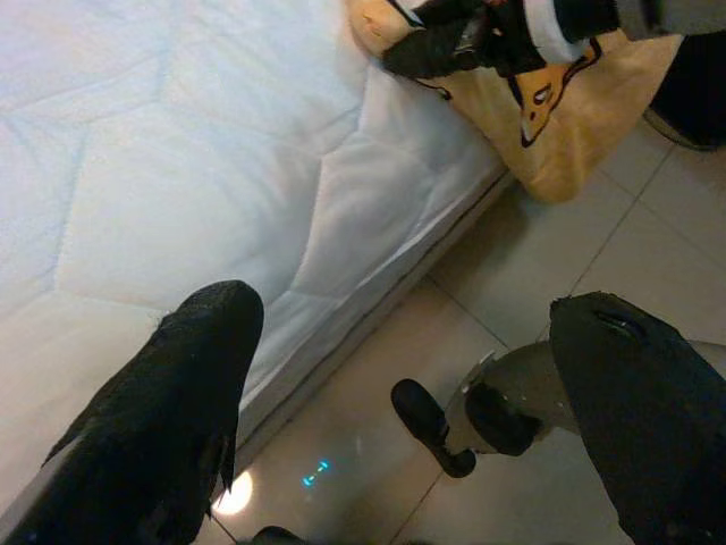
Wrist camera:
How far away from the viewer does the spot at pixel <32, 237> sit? Around 19.6 centimeters.
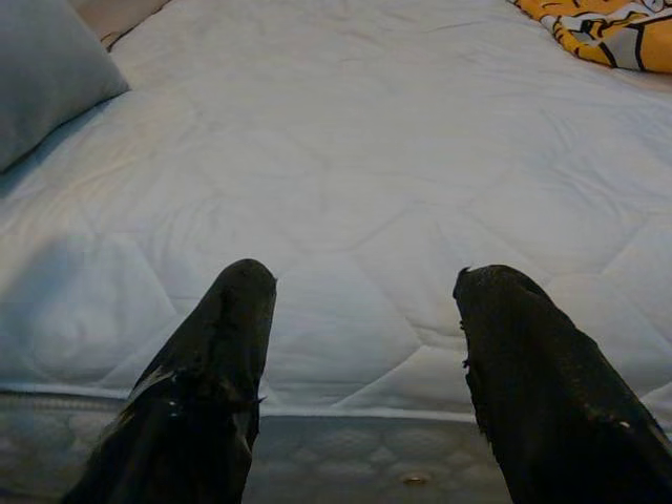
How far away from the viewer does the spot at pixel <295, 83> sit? Around 56.8 centimeters.
